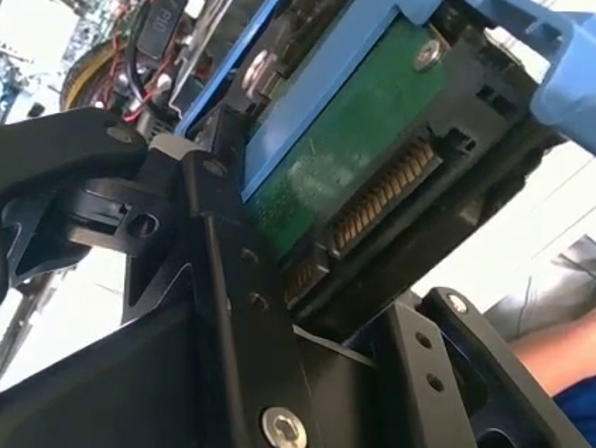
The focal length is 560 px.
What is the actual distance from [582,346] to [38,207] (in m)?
0.710

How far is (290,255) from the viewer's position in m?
0.110

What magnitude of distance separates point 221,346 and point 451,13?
0.221ft

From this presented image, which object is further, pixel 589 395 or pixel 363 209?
pixel 589 395

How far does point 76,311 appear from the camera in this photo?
29.4cm

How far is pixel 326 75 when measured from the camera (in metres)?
0.115

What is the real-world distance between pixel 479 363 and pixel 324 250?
3.9cm

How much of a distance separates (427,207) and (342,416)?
0.120 ft

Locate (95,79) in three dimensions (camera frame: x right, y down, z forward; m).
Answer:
(-0.113, -0.080, 0.298)

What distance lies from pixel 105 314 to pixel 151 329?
23.2cm

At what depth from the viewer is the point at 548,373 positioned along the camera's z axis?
27.28 inches

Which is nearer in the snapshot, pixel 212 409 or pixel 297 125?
pixel 212 409

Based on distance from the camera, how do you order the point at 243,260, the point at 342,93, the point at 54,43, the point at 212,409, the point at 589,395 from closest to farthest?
the point at 212,409
the point at 243,260
the point at 342,93
the point at 54,43
the point at 589,395

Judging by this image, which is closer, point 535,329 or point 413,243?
point 413,243

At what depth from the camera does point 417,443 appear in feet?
0.278

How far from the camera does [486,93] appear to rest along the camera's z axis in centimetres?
8.7

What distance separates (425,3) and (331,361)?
0.212 ft

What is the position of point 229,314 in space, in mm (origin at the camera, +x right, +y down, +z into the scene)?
(-10, 13, 79)

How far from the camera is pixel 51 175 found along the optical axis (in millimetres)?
86

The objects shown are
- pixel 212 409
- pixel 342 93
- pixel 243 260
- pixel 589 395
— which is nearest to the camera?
pixel 212 409

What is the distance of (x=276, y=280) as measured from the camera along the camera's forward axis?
0.092 metres

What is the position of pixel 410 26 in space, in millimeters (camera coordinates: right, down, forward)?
(20, -36, 101)

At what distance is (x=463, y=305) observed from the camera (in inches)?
5.04
